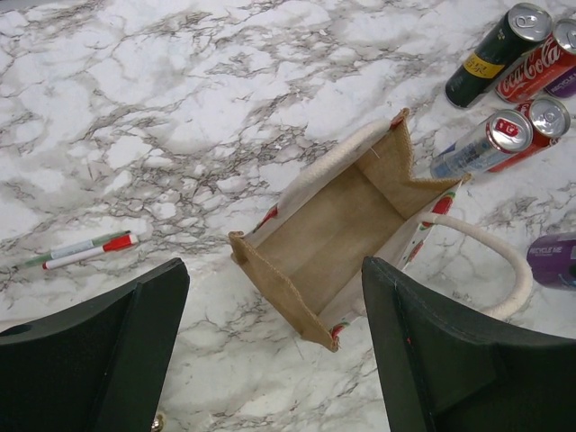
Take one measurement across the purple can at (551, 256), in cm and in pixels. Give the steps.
Real size ≈ 5.8 cm
Endpoints: (551, 235), (551, 286)
Apparent size = 286 − 235 = 51 px
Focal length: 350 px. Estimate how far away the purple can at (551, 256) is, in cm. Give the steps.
Depth = focal length × real size / apparent size = 350 × 5.8 / 51 = 39.8 cm
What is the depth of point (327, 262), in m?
0.46
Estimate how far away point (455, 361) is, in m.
0.07
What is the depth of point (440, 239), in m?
0.49
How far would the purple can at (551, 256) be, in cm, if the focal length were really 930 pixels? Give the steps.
Depth = focal length × real size / apparent size = 930 × 5.8 / 51 = 105.8 cm
